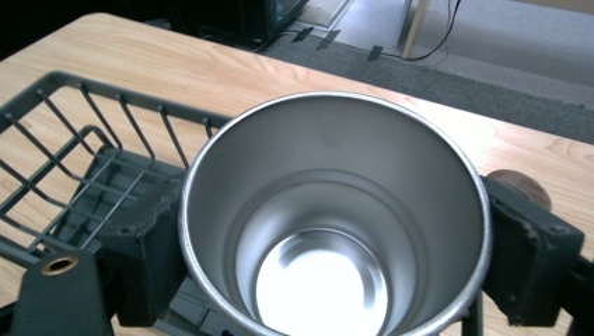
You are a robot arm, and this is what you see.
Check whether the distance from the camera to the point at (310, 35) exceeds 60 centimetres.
yes
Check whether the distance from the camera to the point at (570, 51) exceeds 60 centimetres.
yes
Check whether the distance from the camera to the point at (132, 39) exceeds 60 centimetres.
no
